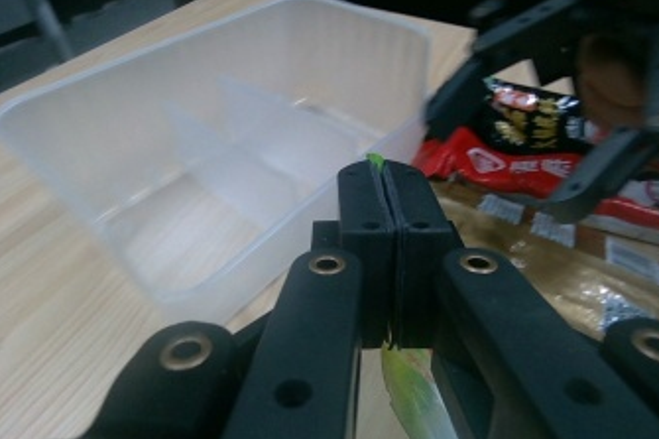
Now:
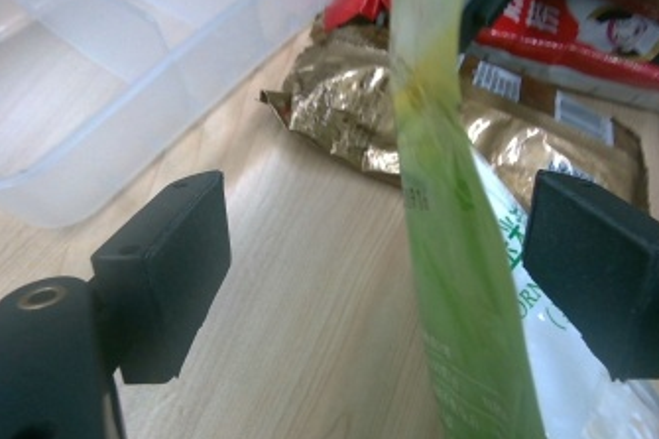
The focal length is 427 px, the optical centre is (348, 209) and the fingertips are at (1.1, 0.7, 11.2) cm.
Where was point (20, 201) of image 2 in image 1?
[182, 312]
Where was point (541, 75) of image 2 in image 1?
[591, 223]
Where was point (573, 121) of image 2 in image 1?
[624, 263]
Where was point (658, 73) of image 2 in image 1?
out of view
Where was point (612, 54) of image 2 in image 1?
[653, 207]
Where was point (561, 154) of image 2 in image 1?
[615, 291]
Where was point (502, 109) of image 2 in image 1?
[559, 253]
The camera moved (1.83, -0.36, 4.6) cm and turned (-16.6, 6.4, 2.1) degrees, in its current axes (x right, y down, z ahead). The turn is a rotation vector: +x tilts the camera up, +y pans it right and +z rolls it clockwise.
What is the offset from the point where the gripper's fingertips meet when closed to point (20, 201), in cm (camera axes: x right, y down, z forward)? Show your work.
Same point in image 1: (182, 312)
Lens distortion: small
Without the rotation = (182, 312) rotated by (16.6, -6.4, -2.1) degrees = (132, 195)
Parallax in x = 132 - 20 = 112 px
Pixels from centre = 132 - 348 = -216 px
Depth = (focal length * move right - pixels from centre * move ahead) / parallax = (427 * 1.83 - (-216) * 4.6) / 112 = (781.41 - (-993.6)) / 112 = 1775.01 / 112 = 15.8 cm
Right of the camera = (x - centre x) * depth / focal length = (20 - 348) * 15.8 / 427 = -12.1 cm
Down from the camera = (y - centre y) * depth / focal length = (201 - 209) * 15.8 / 427 = -0.3 cm
Offset = (right, down, depth) - fingertips = (-12.1, -0.3, 15.8) - (1.1, 0.7, 11.2) = (-13.2, -1.0, 4.6) cm
If I closed now, would that point be between the fingertips? no
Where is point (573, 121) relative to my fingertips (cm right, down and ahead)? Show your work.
Same point in image 1: (624, 263)
Lens distortion: small, but the point shifts too little to triangulate reliably
Estimated depth ~ 21.5 cm
Right of the camera = (x - centre x) * depth / focal length = (573 - 348) * 21.5 / 427 = 11.3 cm
Down from the camera = (y - centre y) * depth / focal length = (121 - 209) * 21.5 / 427 = -4.4 cm
Offset = (right, down, depth) - fingertips = (11.3, -4.4, 21.5) - (1.1, 0.7, 11.2) = (10.2, -5.1, 10.3) cm
If I closed now, would that point be between the fingertips? no
